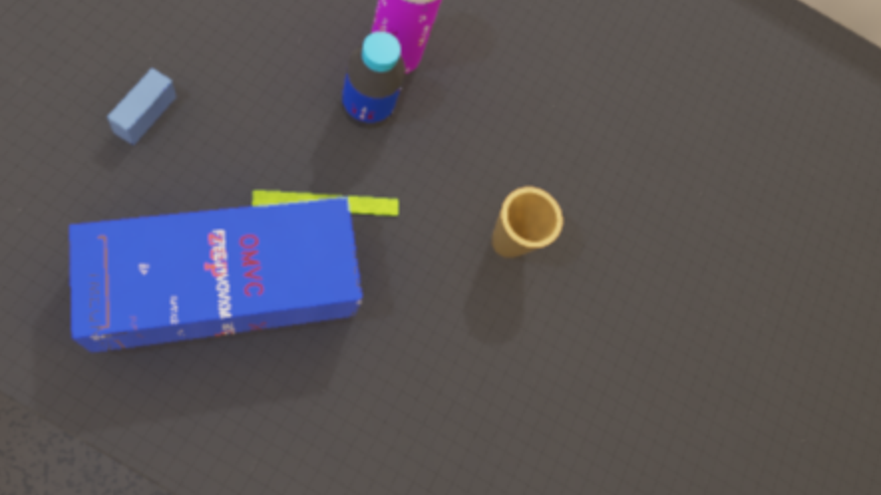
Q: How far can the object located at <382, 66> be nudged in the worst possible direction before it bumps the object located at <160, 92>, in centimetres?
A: 15
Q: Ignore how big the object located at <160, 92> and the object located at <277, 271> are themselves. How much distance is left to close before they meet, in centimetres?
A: 9
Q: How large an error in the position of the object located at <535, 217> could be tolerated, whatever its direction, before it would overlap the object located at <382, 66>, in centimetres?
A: 14
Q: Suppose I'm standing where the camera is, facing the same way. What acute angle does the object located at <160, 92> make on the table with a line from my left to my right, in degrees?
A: 60
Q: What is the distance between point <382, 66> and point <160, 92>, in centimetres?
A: 20
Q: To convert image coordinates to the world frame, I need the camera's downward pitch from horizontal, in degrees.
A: 70
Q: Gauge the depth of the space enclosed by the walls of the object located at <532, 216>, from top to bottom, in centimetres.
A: 7
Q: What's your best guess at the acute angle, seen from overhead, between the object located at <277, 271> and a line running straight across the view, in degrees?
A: 10
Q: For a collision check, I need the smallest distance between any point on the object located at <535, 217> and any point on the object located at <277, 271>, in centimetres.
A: 13
